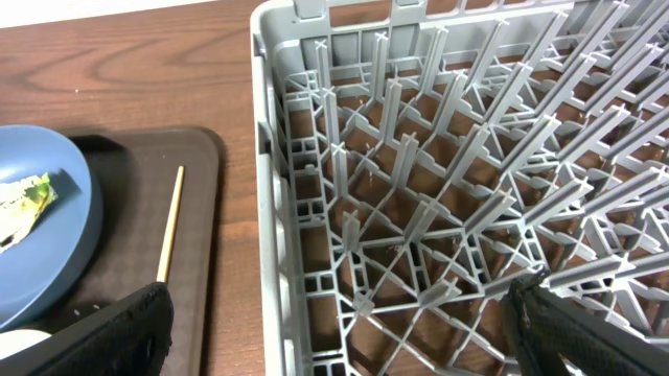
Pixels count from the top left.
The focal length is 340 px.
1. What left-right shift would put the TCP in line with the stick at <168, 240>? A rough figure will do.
The TCP must translate sideways to align with the stick at <168, 240>, by 15 centimeters left.
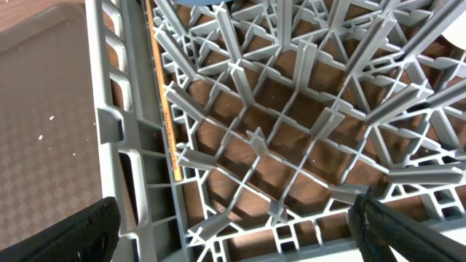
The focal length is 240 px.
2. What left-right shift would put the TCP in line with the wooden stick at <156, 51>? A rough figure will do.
The TCP must translate sideways to align with the wooden stick at <156, 51>, by 9 centimeters left.
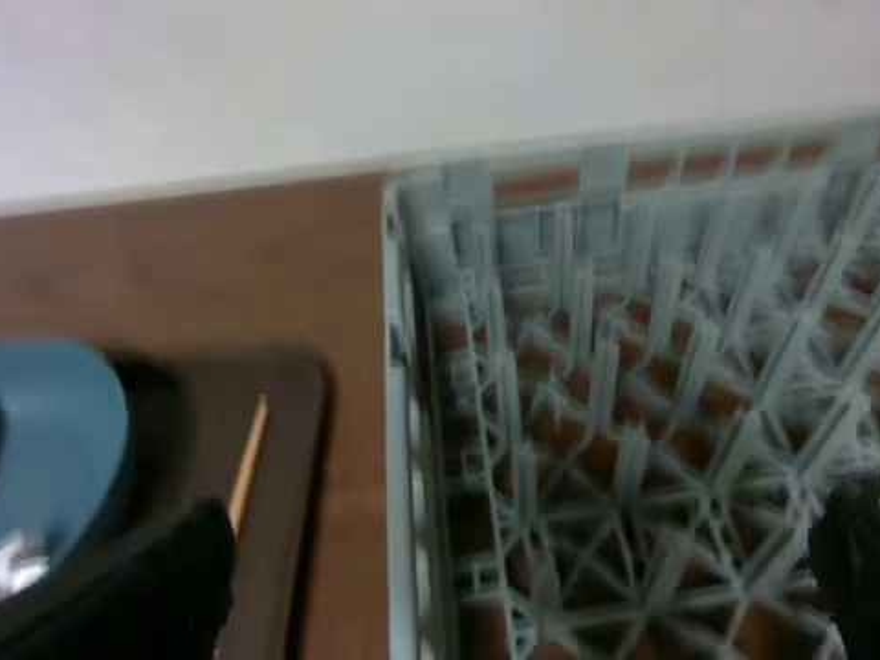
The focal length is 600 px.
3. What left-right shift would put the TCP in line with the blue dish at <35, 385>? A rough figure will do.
The TCP must translate sideways to align with the blue dish at <35, 385>, by 31 centimeters left.
